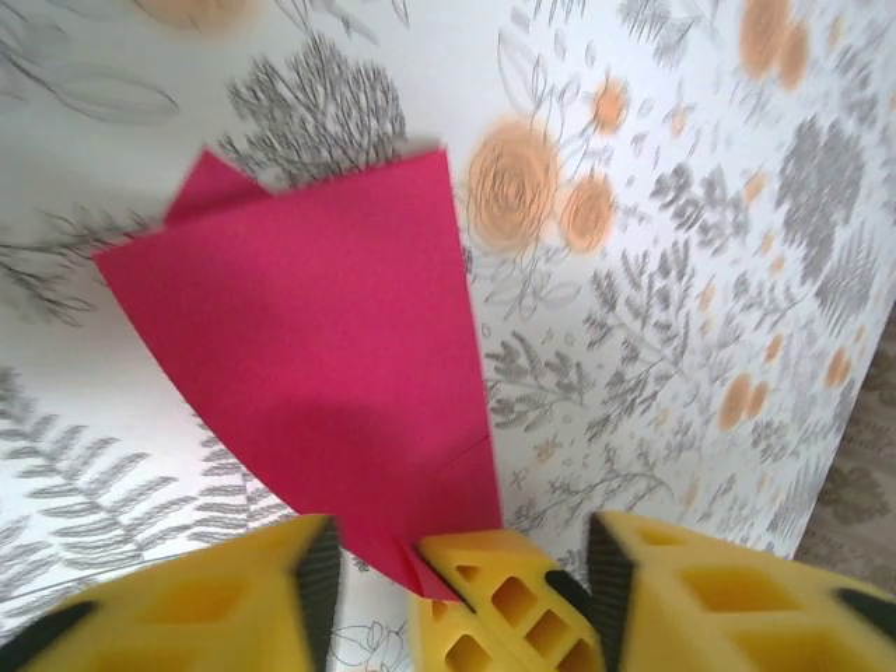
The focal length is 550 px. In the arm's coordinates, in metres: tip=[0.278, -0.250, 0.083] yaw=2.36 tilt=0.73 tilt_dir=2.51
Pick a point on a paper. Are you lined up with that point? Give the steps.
Paper: pixel (324, 338)
Where the gripper would land if lowered vertically: (292, 406)
Gap right in the image ≈ 0.011 m
Gap up in the image ≈ 0.016 m
Image right, in the arm's axes = (cos(yaw), sin(yaw)) = (cos(2.36), sin(2.36)) = (-0.710, 0.704)
Image up, in the arm's axes = (-sin(yaw), cos(yaw)) = (-0.704, -0.710)
Move = gap right × image right + gap up × image up = 0.011 × (-0.710, 0.704) + 0.016 × (-0.704, -0.710) = (-0.019, -0.004) m
Goal = tip + move = (0.278, -0.250) + (-0.019, -0.004) = (0.259, -0.254) m
Distance to move = √((-0.019)² + (-0.004)²) = 0.019 m
Lined up (within 0.02 m)? 0.019 < 0.02, so yes
